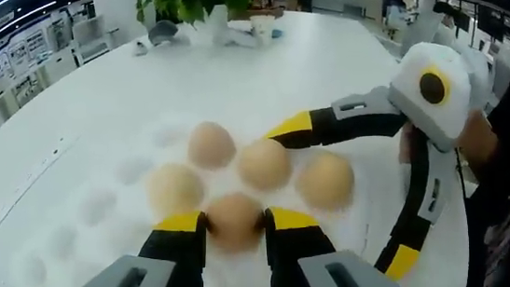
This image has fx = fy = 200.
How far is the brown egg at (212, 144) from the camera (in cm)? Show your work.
Physical span ≈ 3.9 cm
Edges: (204, 168), (219, 125)
Span in pixels = sqrt((219 - 204)^2 + (168 - 125)^2) = 46 px
Depth = focal length * physical span / span in pixels = 200 * 3.9 / 46 = 17.0 cm
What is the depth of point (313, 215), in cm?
11.6
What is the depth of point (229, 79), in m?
0.37
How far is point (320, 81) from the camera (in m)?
0.34
